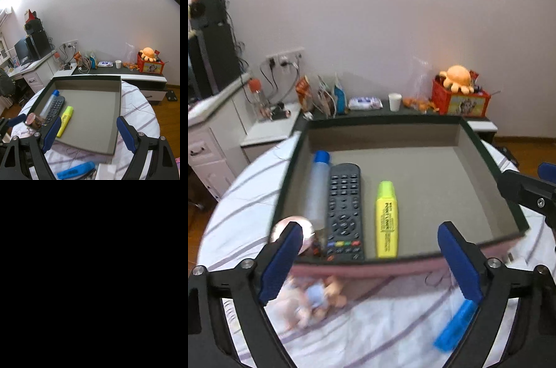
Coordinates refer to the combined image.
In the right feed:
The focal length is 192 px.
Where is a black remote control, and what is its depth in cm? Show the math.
Pixel: (344, 209)
Edges: (327, 212), (361, 212)
Size in the image = 361 - 327 = 34 px
Real size ≈ 4.2 cm
Distance = focal length × real size / size in the image = 192 × 4.2 / 34 = 23.7 cm
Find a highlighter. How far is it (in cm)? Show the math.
Pixel: (386, 219)
Edges: (375, 219), (398, 219)
Size in the image = 398 - 375 = 23 px
Real size ≈ 2.7 cm
Distance = focal length × real size / size in the image = 192 × 2.7 / 23 = 22.5 cm
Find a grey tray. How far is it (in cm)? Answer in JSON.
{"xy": [482, 166], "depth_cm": 24.7}
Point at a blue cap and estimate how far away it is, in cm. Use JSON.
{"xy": [322, 157], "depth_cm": 28.1}
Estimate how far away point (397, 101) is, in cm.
101.4
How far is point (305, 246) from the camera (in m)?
0.16
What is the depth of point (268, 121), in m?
0.97
